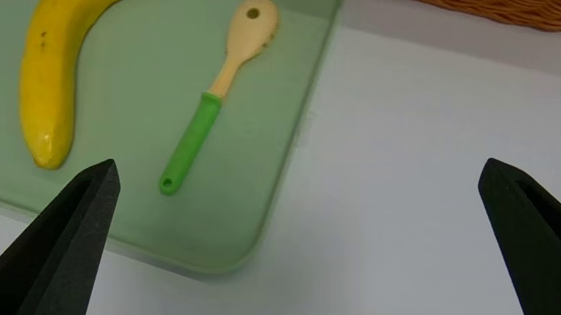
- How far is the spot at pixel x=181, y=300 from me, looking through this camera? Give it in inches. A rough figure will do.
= 11
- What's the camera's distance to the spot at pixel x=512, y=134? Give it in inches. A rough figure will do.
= 14
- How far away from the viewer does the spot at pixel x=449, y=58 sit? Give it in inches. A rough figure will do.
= 15
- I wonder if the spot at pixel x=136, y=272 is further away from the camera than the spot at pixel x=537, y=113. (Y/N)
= N
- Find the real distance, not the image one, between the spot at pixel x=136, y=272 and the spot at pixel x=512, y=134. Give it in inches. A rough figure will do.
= 11
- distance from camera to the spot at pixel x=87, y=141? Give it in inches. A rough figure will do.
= 13
